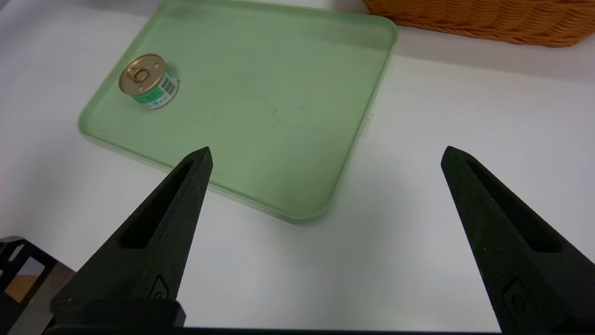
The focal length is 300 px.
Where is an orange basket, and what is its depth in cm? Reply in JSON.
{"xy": [544, 22], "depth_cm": 28.1}
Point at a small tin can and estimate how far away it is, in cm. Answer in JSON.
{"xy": [147, 79], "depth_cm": 38.1}
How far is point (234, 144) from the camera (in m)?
0.351
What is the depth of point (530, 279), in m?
0.068
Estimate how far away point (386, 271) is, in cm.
26.4
